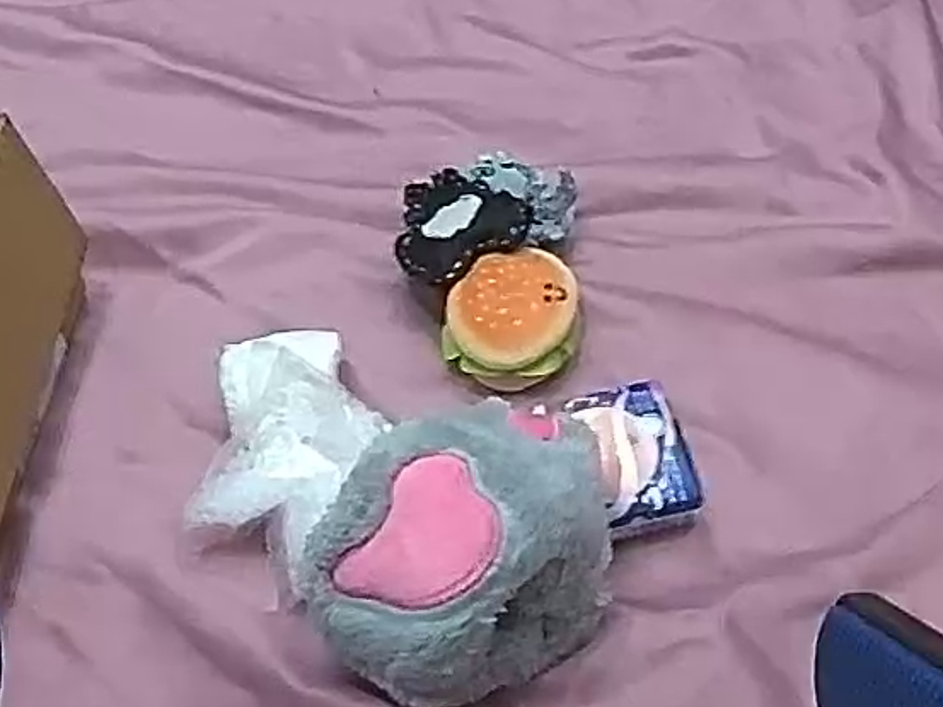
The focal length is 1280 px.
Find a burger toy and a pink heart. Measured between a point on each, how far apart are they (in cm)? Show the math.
Burger toy: at (514, 316), depth ≈ 46.5 cm
Pink heart: at (454, 551), depth ≈ 34.7 cm
Offset across the image ≈ 6.8 cm
Depth offset = 46.5 − 34.7 = 11.8 cm
Total distance = √(offset across the image² + depth offset²) = √(6.8² + 11.8²) = 13.6 cm
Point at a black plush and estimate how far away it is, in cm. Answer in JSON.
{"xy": [466, 213], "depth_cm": 50.0}
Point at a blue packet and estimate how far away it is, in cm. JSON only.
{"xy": [645, 465], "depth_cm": 42.0}
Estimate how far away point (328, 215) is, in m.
0.568
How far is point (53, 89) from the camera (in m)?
0.692
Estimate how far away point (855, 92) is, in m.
0.567
